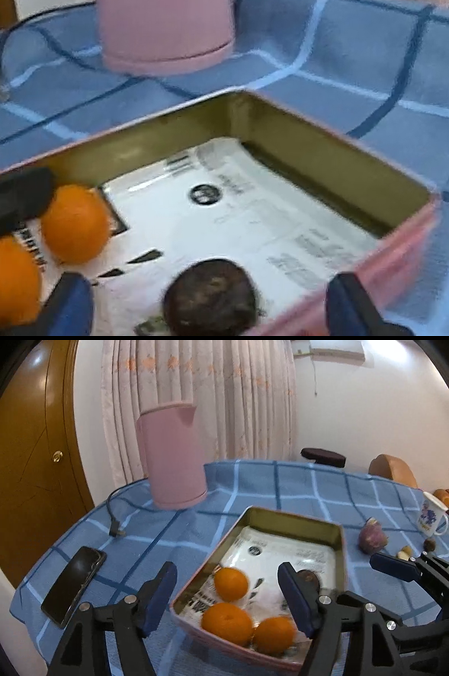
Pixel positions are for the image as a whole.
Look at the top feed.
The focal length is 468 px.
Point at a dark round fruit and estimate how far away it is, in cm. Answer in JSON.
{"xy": [211, 304], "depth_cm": 17.3}
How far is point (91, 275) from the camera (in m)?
0.22
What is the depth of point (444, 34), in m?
0.37
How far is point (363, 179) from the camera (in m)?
0.23
